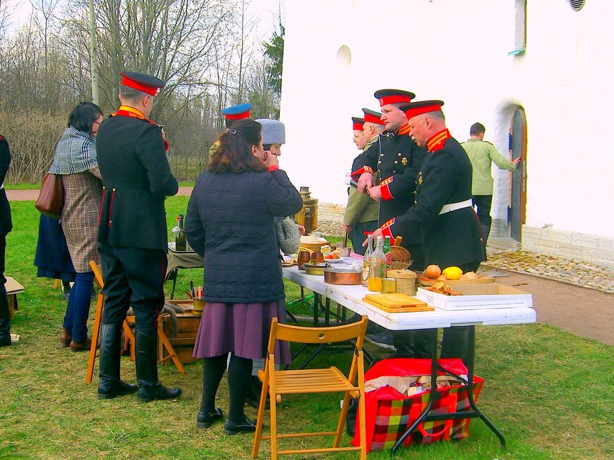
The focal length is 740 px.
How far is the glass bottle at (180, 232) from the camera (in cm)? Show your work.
Edge pixels: (179, 214), (183, 251)
True size ≈ 30.9 cm
Size in the image = √((183 − 179)² + (251 − 214)²) = 37 px
Distance from the camera = focal length × true size ÷ size in the image = 740 × 30.9 ÷ 37 = 618.0 cm
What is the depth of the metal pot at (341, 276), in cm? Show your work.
Edge pixels: (323, 275), (362, 278)
True size ≈ 23.5 cm
Size in the image = √((362 − 323)² + (278 − 275)²) = 39 px
Distance from the camera = focal length × true size ÷ size in the image = 740 × 23.5 ÷ 39 = 445.9 cm
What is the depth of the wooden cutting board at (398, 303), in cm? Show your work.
Edge pixels: (363, 298), (433, 309)
True size ≈ 36.8 cm
Size in the image = √((433 − 363)² + (309 − 298)²) = 71 px
Distance from the camera = focal length × true size ÷ size in the image = 740 × 36.8 ÷ 71 = 383.5 cm
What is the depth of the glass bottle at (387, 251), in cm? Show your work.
Edge pixels: (386, 238), (388, 268)
True size ≈ 18.0 cm
Size in the image = √((388 − 386)² + (268 − 238)²) = 30 px
Distance from the camera = focal length × true size ÷ size in the image = 740 × 18.0 ÷ 30 = 444.0 cm
